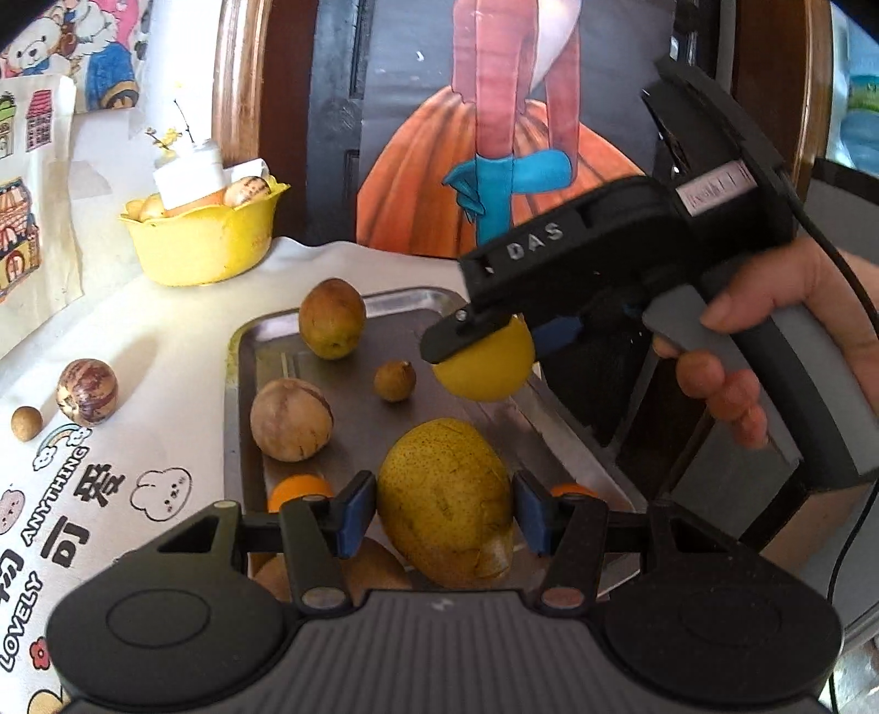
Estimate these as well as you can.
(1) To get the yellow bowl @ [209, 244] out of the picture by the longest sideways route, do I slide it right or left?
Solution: right
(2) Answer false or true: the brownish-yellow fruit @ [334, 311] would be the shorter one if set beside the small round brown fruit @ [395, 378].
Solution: false
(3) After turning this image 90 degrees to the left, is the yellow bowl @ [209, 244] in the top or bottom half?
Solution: bottom
